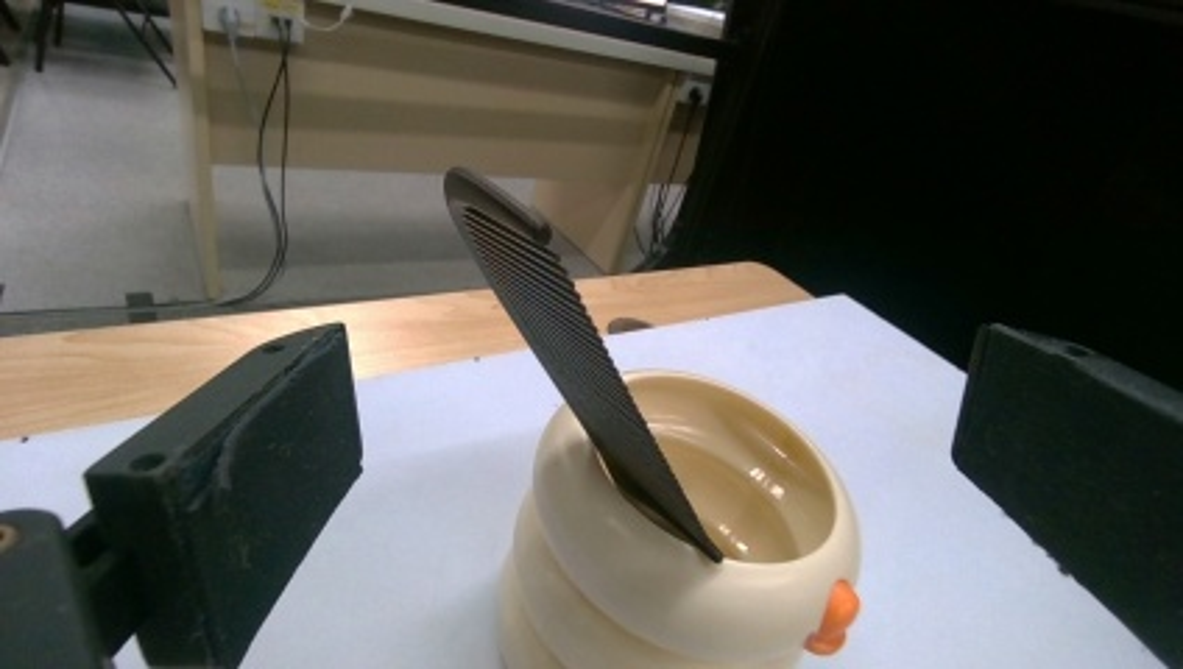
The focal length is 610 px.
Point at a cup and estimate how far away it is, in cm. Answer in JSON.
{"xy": [618, 600], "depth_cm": 15.9}
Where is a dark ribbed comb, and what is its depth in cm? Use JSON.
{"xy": [503, 229], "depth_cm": 10.0}
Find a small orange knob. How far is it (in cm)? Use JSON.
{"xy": [832, 636], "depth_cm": 16.2}
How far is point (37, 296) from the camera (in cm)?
133.3
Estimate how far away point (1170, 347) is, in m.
0.90
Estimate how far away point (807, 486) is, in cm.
20.0
